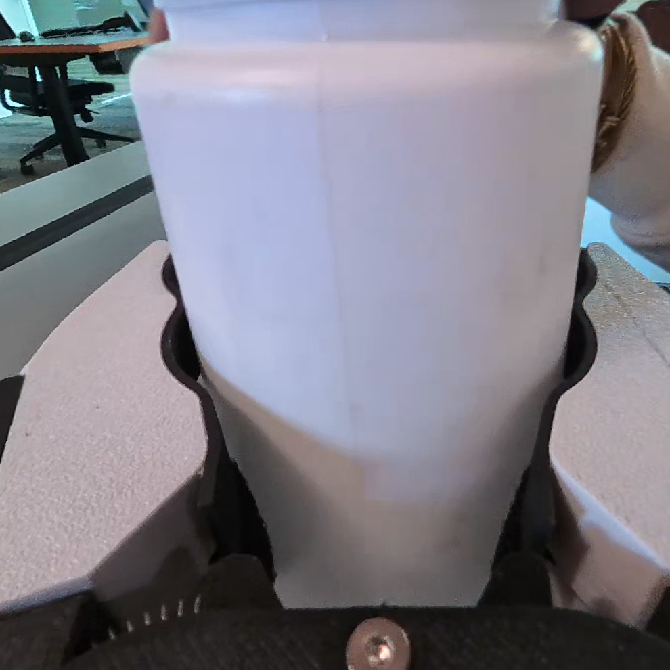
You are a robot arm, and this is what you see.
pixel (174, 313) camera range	0.102 m
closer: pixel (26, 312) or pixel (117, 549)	pixel (117, 549)
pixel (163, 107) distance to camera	0.065 m
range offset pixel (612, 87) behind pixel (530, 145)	0.116 m
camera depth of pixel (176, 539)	0.072 m
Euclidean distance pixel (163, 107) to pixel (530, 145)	0.044 m
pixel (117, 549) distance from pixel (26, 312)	0.402 m
